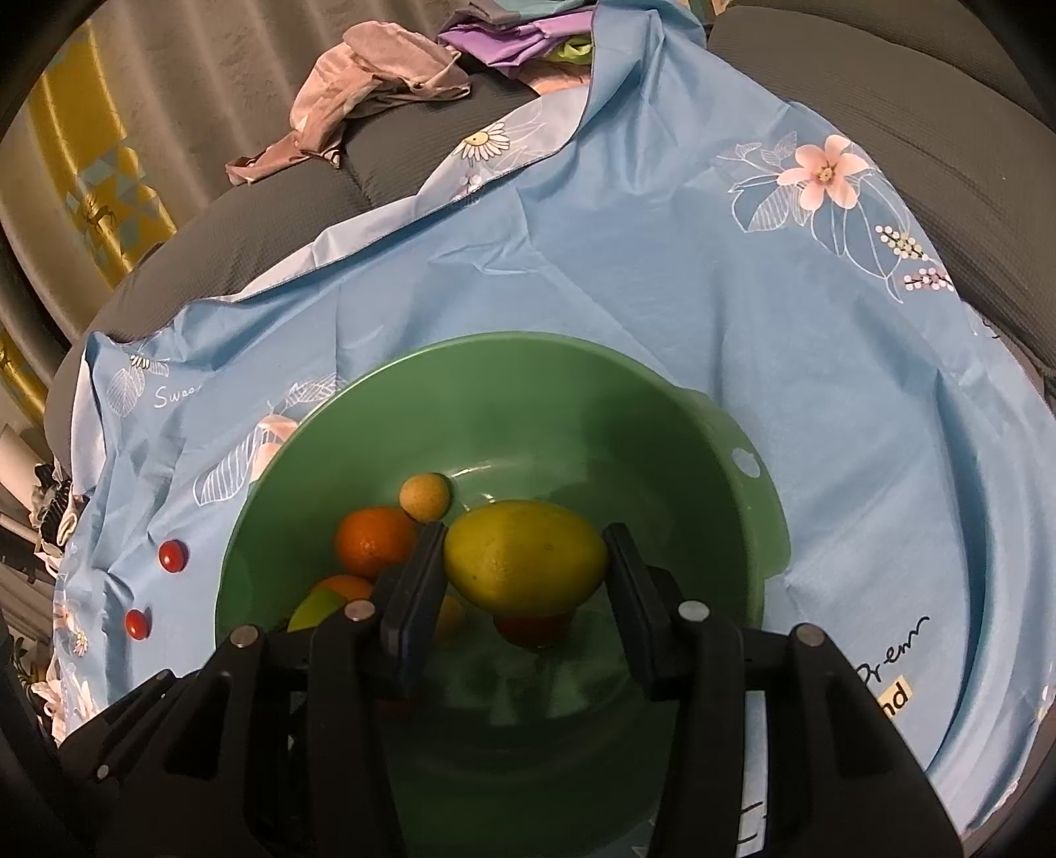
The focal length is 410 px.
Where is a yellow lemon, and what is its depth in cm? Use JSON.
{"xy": [525, 558], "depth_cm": 9.5}
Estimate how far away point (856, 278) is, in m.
0.247
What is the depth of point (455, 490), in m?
0.212
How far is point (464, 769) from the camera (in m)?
0.121
